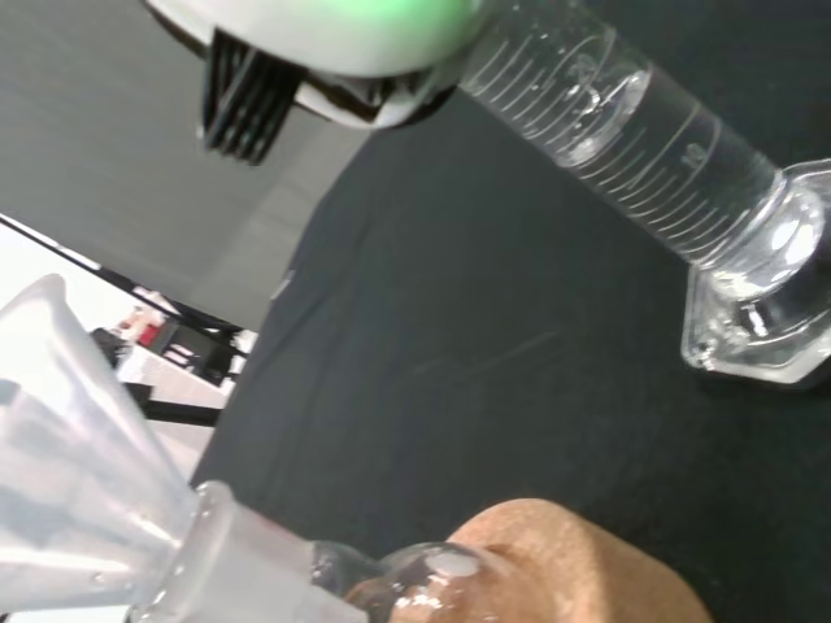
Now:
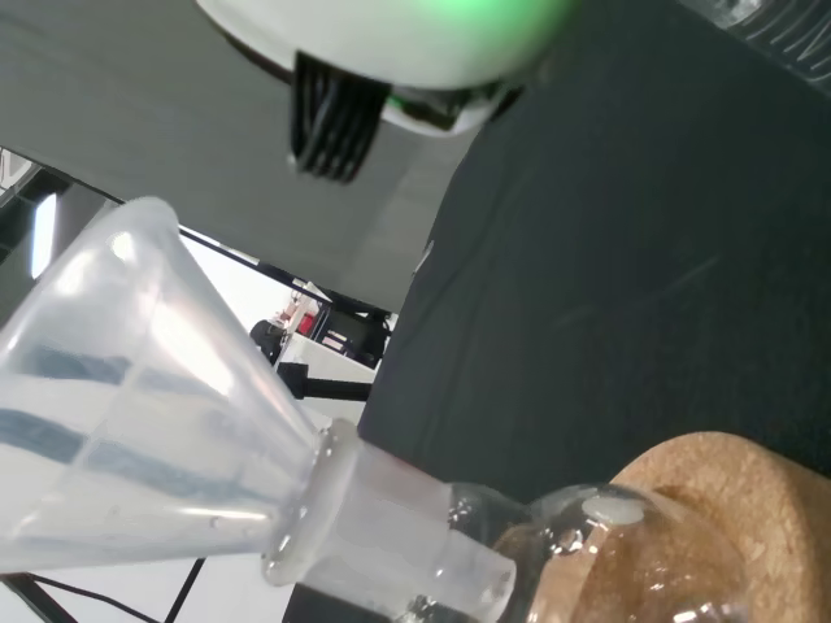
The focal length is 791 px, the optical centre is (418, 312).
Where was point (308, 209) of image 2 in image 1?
[162, 219]
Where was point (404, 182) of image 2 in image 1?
[266, 202]
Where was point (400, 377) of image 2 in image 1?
[251, 405]
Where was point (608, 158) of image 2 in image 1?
[467, 221]
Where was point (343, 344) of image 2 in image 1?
[187, 359]
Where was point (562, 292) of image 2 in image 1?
[418, 342]
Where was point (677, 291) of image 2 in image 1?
[519, 357]
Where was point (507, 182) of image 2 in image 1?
[371, 224]
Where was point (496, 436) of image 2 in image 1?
[346, 476]
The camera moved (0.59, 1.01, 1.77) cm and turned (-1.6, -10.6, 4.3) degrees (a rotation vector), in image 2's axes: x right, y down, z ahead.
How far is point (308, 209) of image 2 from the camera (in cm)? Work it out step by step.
In image 1: (162, 219)
Lens distortion: small
Corrected for the turn = (162, 219) rotated by (1.6, 10.6, -4.3) degrees = (309, 214)
Parallax in y = 214 − 209 = 5 px, too small to triangulate
Depth ≈ 184.5 cm
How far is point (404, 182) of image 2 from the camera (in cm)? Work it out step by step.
In image 1: (266, 202)
Lens distortion: small
Corrected for the turn = (266, 202) rotated by (1.6, 10.6, -4.3) degrees = (405, 188)
Parallax in y = 188 − 182 = 6 px, too small to triangulate
Depth ≈ 173.5 cm
